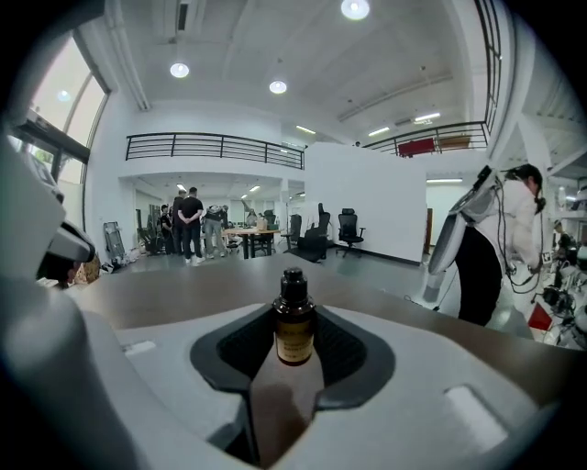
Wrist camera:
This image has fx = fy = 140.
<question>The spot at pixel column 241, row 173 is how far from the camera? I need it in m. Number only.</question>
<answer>3.93</answer>
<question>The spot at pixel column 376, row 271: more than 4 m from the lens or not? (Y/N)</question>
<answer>N</answer>
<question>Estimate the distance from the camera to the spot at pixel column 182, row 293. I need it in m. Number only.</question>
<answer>0.27</answer>
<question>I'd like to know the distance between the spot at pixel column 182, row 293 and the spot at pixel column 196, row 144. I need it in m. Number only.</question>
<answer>4.84</answer>
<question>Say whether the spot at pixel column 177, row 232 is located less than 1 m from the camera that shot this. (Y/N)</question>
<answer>N</answer>
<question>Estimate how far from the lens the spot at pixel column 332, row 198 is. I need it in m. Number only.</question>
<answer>3.98</answer>
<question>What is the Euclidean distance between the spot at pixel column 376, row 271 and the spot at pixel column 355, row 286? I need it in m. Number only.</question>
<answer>2.41</answer>
